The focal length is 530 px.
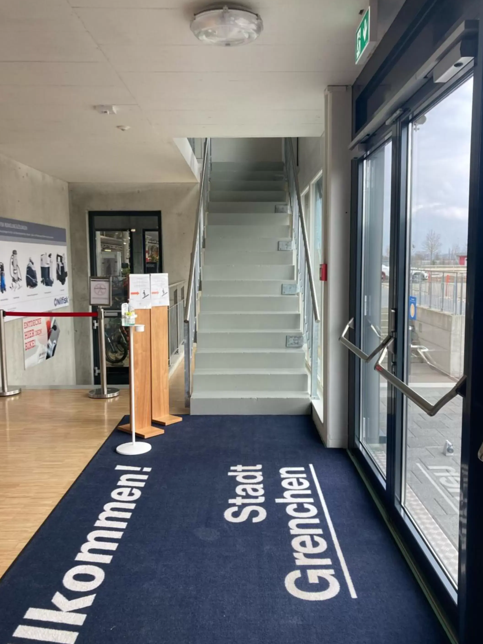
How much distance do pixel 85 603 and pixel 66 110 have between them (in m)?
3.77

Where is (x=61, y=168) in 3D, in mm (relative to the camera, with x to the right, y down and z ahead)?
(-2484, -2125, 7342)

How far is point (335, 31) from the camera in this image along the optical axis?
9.78 ft

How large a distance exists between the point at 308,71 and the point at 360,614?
10.6 ft

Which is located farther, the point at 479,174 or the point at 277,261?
the point at 277,261

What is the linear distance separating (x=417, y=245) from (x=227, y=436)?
2.50 m

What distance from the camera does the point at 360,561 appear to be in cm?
267

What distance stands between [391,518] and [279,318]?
320 centimetres

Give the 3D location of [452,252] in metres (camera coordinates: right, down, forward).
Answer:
(0.89, -0.29, 2.24)

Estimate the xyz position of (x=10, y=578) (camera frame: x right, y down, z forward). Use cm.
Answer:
(-112, 125, 258)

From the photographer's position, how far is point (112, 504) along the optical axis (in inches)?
131

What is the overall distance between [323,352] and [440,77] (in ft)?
8.54

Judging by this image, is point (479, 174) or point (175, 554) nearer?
point (479, 174)

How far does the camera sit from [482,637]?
1.85m

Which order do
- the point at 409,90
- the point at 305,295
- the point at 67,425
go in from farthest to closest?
the point at 305,295
the point at 67,425
the point at 409,90

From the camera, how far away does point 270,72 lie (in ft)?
11.8

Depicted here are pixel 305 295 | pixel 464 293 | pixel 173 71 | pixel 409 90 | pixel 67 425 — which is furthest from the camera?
pixel 305 295

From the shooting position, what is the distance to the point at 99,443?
14.6ft

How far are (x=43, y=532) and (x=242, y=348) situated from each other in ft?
10.2

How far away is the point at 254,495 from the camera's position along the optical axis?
3.41 metres

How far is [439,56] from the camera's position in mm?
2012

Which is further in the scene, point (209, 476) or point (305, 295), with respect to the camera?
point (305, 295)

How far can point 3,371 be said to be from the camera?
5.85 m
